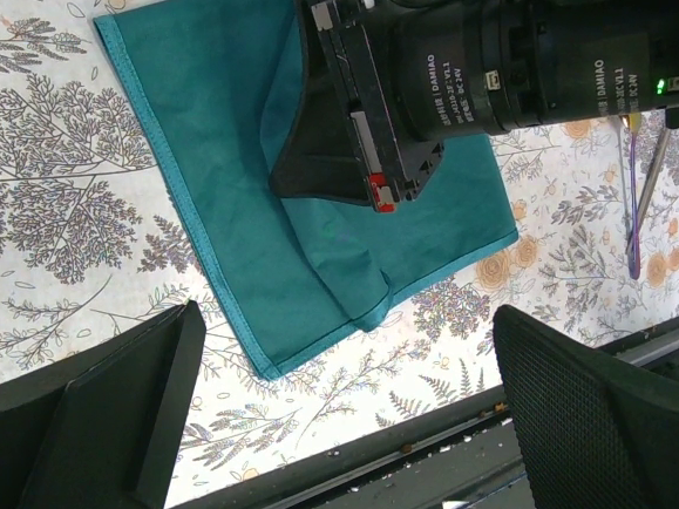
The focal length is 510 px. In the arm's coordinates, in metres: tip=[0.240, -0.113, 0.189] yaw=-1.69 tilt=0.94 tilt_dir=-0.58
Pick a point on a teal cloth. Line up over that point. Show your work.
Teal cloth: at (313, 264)
Going straight down, the gripper lands at: (193, 261)
Gap right in the image: about 0.078 m
Gap up in the image: about -0.006 m
Image right, in the arm's axes = (cos(yaw), sin(yaw)) = (cos(-1.69), sin(-1.69)) = (-0.119, -0.993)
Image up, in the arm's axes = (-sin(yaw), cos(yaw)) = (0.993, -0.119)
Move = gap right * image right + gap up * image up = 0.078 * (-0.119, -0.993) + (-0.006) * (0.993, -0.119) = (-0.015, -0.077) m
New position = tip + move = (0.240, -0.113) + (-0.015, -0.077) = (0.225, -0.190) m
Length of the move = sqrt((-0.015)^2 + (-0.077)^2) = 0.078 m
Lined up to begin with (within 0.02 m)? 0.078 >= 0.02, so no
